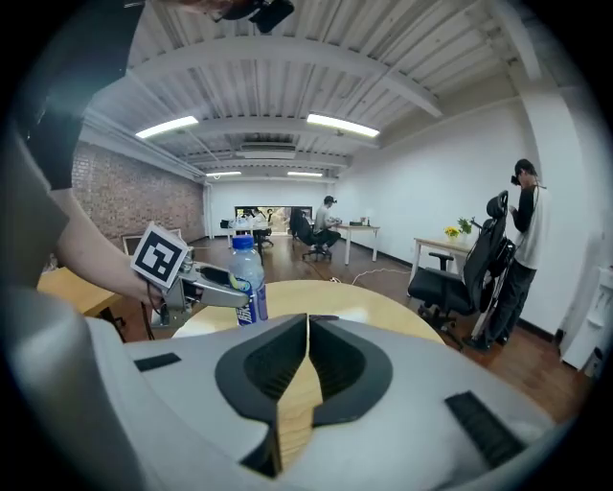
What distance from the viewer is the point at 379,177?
9.861ft

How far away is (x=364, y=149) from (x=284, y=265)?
11.726ft

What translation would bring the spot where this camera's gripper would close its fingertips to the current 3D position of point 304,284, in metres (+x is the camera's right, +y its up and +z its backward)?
(-0.009, -0.094, -0.403)

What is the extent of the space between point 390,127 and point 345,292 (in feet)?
11.383

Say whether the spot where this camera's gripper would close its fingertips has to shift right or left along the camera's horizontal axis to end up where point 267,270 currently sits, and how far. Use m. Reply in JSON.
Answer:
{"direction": "left", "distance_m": 0.673}

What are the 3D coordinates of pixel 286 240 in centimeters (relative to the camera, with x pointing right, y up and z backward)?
(-74.8, 10.6, -494.1)

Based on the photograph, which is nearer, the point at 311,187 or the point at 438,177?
the point at 438,177

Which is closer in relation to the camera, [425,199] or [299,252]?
[425,199]

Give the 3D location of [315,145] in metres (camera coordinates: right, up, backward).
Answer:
(0.187, 2.626, -3.453)

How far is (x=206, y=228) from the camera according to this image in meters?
5.044

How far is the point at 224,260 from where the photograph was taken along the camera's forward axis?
2.771 metres

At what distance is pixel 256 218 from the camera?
2.307 meters

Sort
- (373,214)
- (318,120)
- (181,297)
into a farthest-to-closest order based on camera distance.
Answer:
(373,214), (318,120), (181,297)

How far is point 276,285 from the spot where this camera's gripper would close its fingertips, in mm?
416

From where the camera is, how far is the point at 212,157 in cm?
332.5

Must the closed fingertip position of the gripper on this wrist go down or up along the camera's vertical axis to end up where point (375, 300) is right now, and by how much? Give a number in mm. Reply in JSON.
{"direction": "down", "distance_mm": 123}

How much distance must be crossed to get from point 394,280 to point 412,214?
1297 millimetres

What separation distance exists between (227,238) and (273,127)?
4122 mm

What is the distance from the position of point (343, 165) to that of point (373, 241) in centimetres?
250.8

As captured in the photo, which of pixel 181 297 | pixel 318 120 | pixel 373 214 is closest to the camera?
pixel 181 297

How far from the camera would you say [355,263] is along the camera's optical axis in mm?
2760

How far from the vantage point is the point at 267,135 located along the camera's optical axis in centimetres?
290.0

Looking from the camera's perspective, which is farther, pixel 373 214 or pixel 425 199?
pixel 373 214

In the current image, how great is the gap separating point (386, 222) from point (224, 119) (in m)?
3.924

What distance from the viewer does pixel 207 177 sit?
4.304 m

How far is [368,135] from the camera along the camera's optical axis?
261.4cm

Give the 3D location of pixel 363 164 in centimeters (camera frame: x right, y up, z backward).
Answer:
(148.0, 212.9, -349.9)
